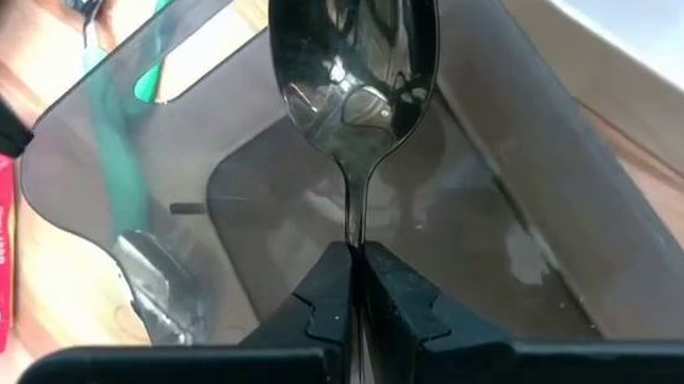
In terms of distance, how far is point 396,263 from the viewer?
9.0cm

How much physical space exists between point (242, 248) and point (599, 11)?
173 mm

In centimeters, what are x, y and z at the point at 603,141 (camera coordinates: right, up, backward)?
(9.5, 1.8, -14.8)

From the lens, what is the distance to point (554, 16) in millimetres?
153

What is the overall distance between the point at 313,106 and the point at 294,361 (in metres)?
0.079

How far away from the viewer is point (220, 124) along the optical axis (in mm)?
195

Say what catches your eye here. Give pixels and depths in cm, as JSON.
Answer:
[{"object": "smoky plastic bin", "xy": [523, 243], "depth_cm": 15.4}]

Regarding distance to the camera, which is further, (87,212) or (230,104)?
(87,212)

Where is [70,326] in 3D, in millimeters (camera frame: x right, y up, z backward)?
(-152, -76, -216)

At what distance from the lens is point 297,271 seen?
0.178 metres

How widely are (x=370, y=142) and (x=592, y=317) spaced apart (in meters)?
0.108

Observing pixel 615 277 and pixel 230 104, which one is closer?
pixel 615 277

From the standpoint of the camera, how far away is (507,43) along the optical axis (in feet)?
0.519

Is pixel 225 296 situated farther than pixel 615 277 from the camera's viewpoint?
Yes

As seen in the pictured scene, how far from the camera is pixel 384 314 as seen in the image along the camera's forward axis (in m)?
0.078

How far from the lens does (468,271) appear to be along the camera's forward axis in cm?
15.8

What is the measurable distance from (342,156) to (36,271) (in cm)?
22.4

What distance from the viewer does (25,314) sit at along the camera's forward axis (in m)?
0.227
